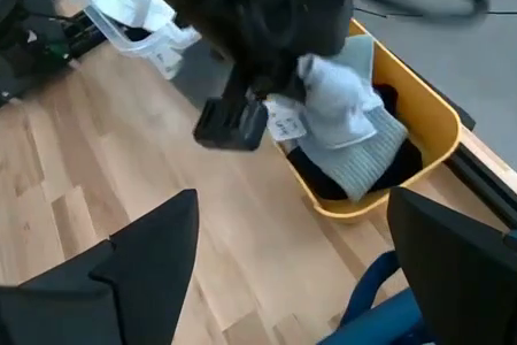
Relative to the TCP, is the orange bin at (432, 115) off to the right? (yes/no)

yes

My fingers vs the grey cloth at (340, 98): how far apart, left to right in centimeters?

right 5.7cm

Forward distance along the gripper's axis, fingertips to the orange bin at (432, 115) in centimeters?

approx. 23.0cm

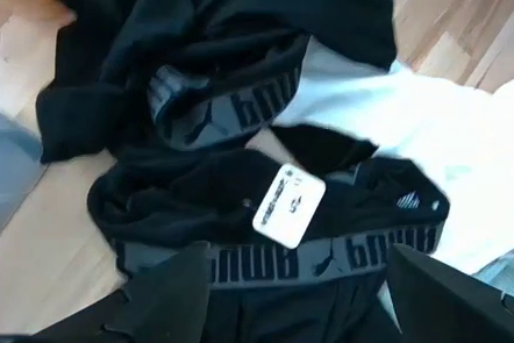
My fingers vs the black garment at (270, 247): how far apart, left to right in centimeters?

left 0.7cm

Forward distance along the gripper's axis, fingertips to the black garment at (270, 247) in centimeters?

approx. 13.9cm

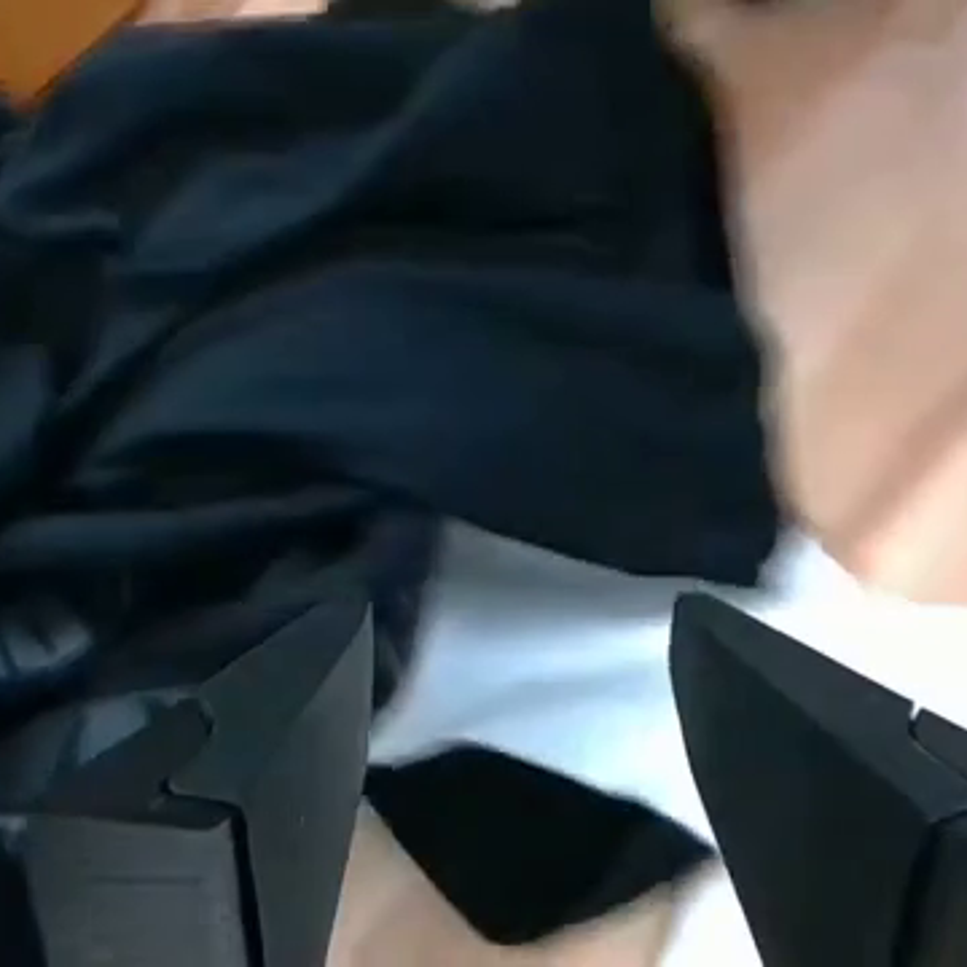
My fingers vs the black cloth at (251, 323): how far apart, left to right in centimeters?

left 4.5cm

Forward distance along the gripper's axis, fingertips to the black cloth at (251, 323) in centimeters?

approx. 6.2cm

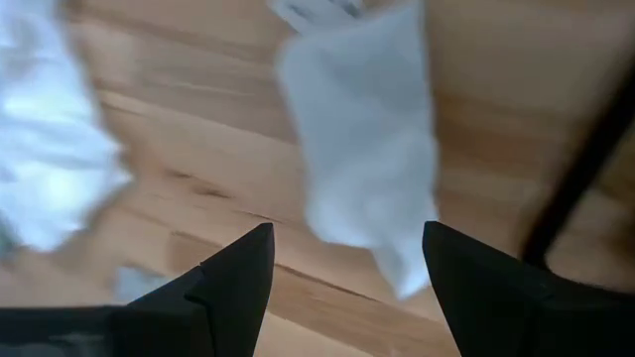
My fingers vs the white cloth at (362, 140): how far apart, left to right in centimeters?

right 1.3cm

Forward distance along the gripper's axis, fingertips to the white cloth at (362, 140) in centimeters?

approx. 8.7cm

